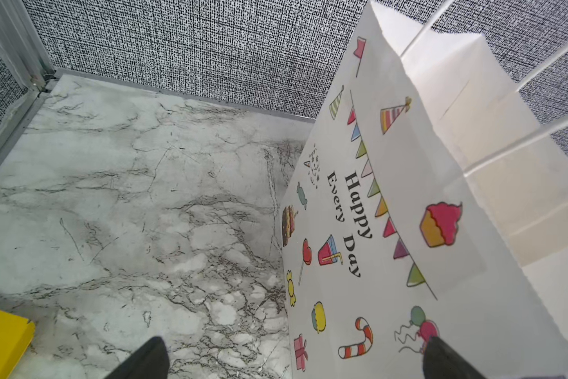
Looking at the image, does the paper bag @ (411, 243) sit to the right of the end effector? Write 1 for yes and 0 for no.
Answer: 1
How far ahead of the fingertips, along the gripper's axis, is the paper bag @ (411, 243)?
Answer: 5.4 cm.
